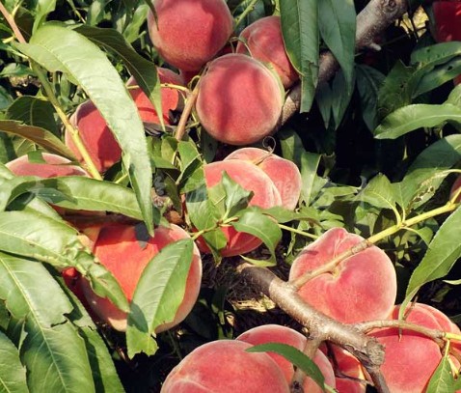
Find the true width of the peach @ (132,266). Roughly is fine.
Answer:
8 cm
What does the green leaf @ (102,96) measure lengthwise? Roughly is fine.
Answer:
13 cm
